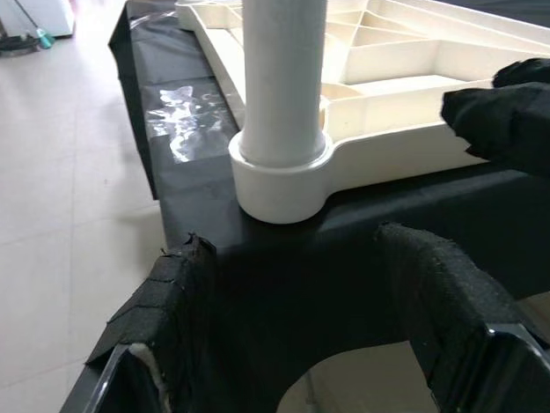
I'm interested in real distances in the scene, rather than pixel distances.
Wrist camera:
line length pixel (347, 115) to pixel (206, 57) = 10.9 inches.
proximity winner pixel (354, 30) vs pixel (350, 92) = Pixel (350, 92).
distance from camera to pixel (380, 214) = 7.9 inches.
